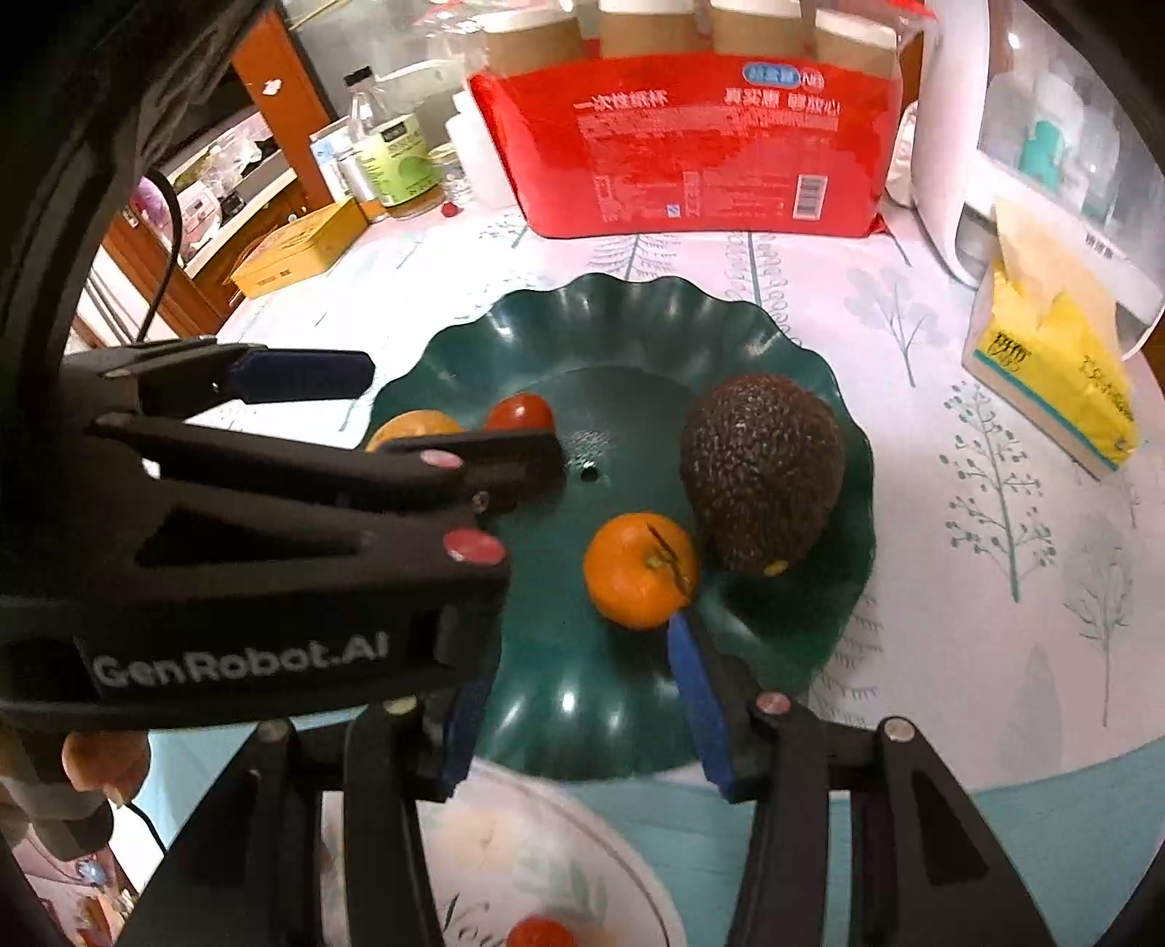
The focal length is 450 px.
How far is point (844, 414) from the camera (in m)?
0.16
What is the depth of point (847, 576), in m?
0.14
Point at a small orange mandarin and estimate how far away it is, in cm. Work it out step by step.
Pixel: (641, 580)
Edges: (595, 606), (685, 531)
Span in pixels = √((685 - 595)² + (606 - 531)²) = 117 px
Physical span ≈ 4.0 cm
Depth = focal length × physical span / span in pixels = 450 × 4.0 / 117 = 15.4 cm
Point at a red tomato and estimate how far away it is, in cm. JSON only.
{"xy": [519, 414], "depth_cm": 18.5}
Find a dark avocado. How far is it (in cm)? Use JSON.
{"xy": [761, 470], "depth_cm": 12.9}
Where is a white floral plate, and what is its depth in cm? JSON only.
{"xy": [510, 860], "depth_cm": 13.4}
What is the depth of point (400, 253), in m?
0.36
